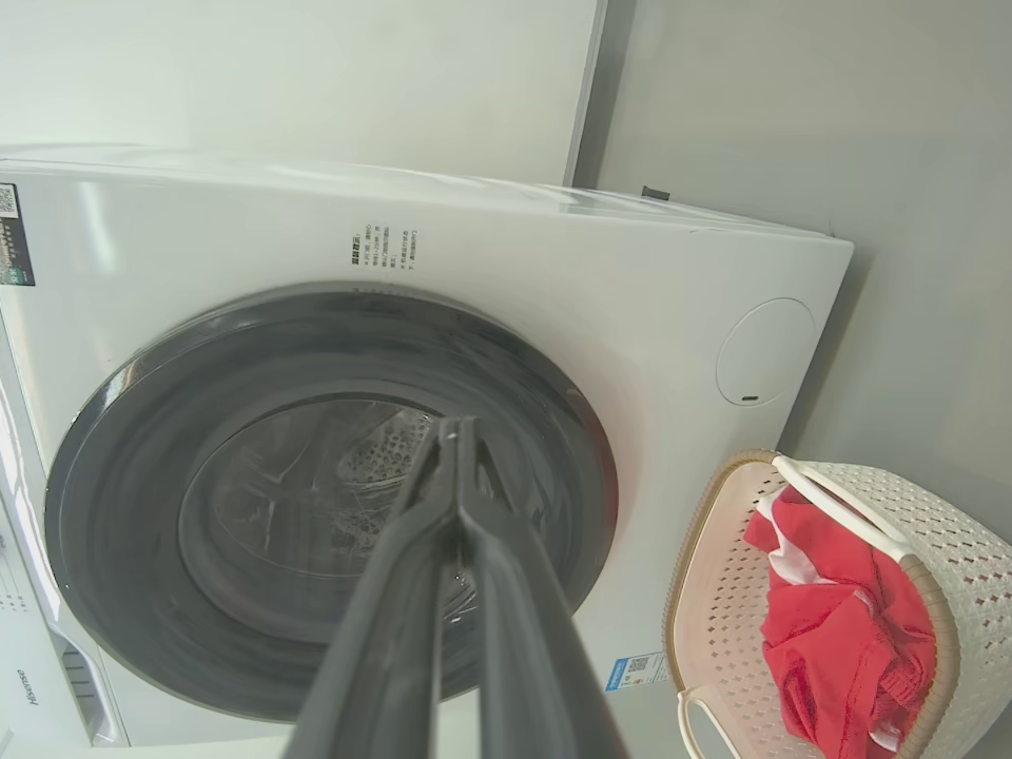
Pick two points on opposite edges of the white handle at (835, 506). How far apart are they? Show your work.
Physical size ≈ 11.1 cm
Opposite edges: (772, 460), (903, 556)
Size in pixels = sqrt((903 - 772)^2 + (556 - 460)^2) = 162 px
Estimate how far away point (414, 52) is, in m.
0.870
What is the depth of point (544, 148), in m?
0.995
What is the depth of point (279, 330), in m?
0.370
